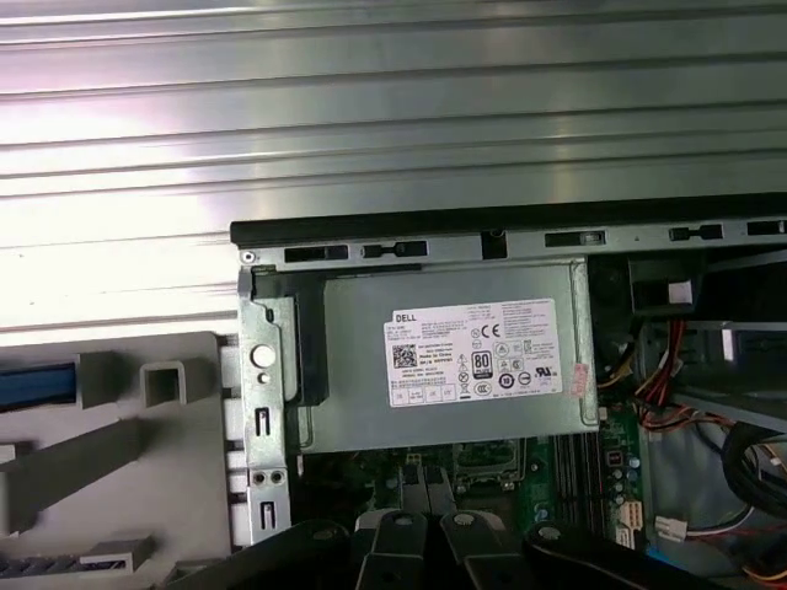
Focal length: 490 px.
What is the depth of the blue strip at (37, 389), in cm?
31.8
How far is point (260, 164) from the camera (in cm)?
37.8
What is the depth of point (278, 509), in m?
0.196
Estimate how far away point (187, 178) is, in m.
0.376
